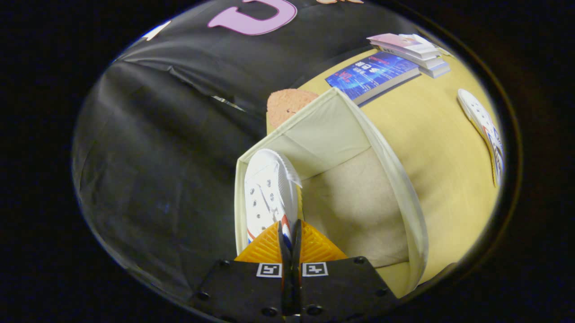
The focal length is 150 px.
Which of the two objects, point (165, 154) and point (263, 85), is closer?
point (165, 154)

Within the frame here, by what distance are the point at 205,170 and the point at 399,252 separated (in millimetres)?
548

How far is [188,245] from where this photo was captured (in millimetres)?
290

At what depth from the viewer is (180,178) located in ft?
1.12

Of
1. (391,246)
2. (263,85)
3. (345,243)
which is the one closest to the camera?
(391,246)

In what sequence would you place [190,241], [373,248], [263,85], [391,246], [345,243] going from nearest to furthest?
[391,246]
[373,248]
[345,243]
[190,241]
[263,85]

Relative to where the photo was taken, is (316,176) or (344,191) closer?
(344,191)

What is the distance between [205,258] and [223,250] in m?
0.07

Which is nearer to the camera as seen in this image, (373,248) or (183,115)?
(373,248)

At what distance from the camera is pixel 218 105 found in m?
0.53

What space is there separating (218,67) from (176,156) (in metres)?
0.45

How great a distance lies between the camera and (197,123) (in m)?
0.44

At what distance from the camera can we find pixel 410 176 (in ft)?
0.62

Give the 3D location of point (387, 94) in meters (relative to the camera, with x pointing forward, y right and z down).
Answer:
(0.256, 0.231, -0.200)

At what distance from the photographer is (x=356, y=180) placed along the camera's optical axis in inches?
10.13

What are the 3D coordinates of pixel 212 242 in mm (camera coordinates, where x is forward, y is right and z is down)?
(345, -238, 260)

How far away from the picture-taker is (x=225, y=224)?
0.40 m

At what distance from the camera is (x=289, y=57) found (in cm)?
44.6

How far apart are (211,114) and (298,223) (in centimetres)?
56.2

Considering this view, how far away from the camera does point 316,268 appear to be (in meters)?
0.06

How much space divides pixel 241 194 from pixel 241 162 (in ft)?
0.19

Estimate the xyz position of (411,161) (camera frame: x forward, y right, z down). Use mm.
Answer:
(196, 212, -12)

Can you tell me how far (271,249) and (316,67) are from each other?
72.5 centimetres
